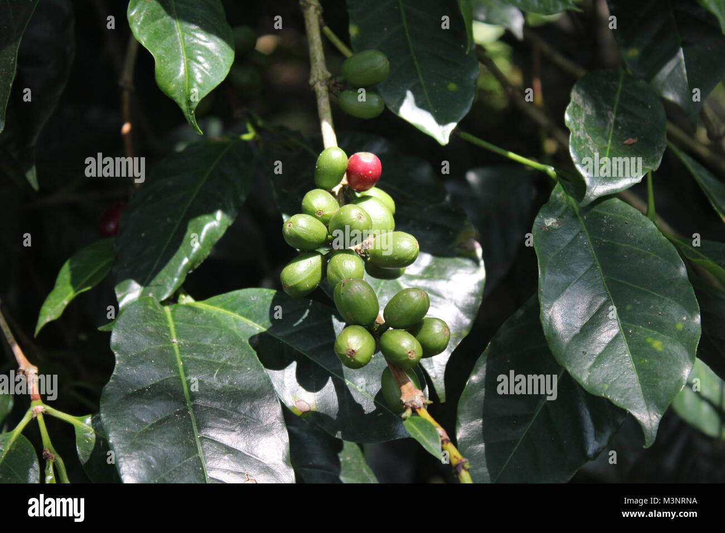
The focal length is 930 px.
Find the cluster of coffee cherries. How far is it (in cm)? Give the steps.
Pixel: (356, 258)
Opposite edges: (319, 156), (401, 410)
Size in pixels = √((401 − 319)² + (410 − 156)²) = 267 px
Physical size ≈ 8.5 cm
Distance from the camera = focal length × physical size ÷ size in pixels = 930 × 8.5 ÷ 267 = 29.6 cm
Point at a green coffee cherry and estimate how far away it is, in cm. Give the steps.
Pixel: (394, 250)
Opposite edges: (368, 253), (418, 246)
Size in pixels = √((418 − 368)² + (253 − 246)²) = 50 px
Physical size ≈ 1.6 cm
Distance from the camera = focal length × physical size ÷ size in pixels = 930 × 1.6 ÷ 50 = 29.8 cm
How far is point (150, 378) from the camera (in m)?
0.314
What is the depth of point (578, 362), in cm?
30.6
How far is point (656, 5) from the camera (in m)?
0.385
